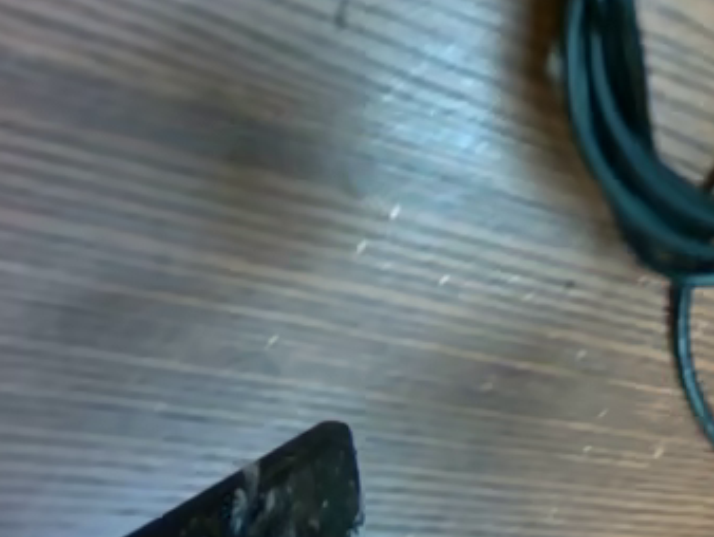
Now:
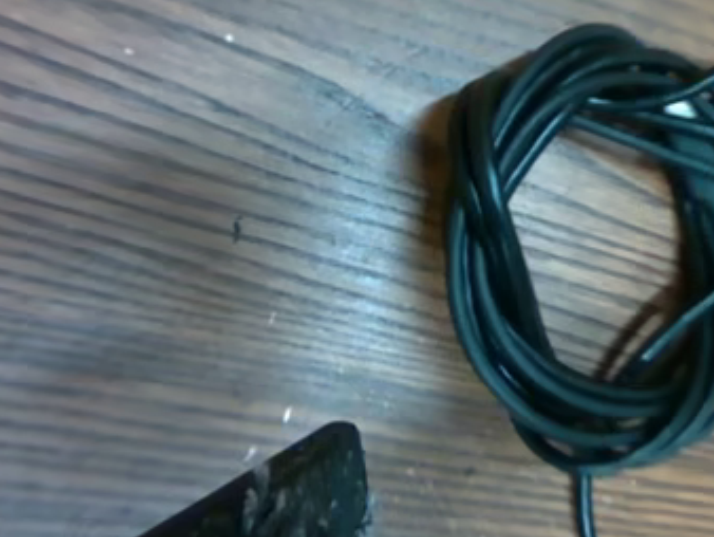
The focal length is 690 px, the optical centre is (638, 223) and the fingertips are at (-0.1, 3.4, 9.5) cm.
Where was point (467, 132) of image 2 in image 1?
out of view
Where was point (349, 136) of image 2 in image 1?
out of view
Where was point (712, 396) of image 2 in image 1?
out of view
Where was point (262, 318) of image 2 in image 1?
[369, 112]
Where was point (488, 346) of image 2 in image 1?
[602, 143]
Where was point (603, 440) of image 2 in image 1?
[710, 253]
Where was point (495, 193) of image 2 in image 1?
out of view
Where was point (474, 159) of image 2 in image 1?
out of view
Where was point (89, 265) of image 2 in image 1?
[196, 43]
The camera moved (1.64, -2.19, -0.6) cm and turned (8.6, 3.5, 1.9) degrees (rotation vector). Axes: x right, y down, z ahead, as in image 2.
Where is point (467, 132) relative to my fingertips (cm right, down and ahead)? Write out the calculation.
Same point in image 1: out of view, so can't triangulate
Estimated depth ≈ 14.7 cm
Right of the camera = (x − centre x) × depth ÷ focal length = (467 − 638) × 14.7 ÷ 690 = -3.6 cm
Down from the camera = (y − centre y) × depth ÷ focal length = (132 − 223) × 14.7 ÷ 690 = -1.9 cm
Offset = (right, down, depth) − fingertips = (-3.6, -1.9, 14.7) − (-0.1, 3.4, 9.5) = (-3.5, -5.3, 5.2) cm
Between the fingers? no
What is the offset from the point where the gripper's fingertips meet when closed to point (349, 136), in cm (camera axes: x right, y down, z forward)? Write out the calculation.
Same point in image 1: out of view, so can't triangulate
Estimated depth ≈ 16.9 cm
Right of the camera = (x − centre x) × depth ÷ focal length = (349 − 638) × 16.9 ÷ 690 = -7.1 cm
Down from the camera = (y − centre y) × depth ÷ focal length = (136 − 223) × 16.9 ÷ 690 = -2.1 cm
Offset = (right, down, depth) − fingertips = (-7.1, -2.1, 16.9) − (-0.1, 3.4, 9.5) = (-7.0, -5.5, 7.4) cm
Between the fingers? no
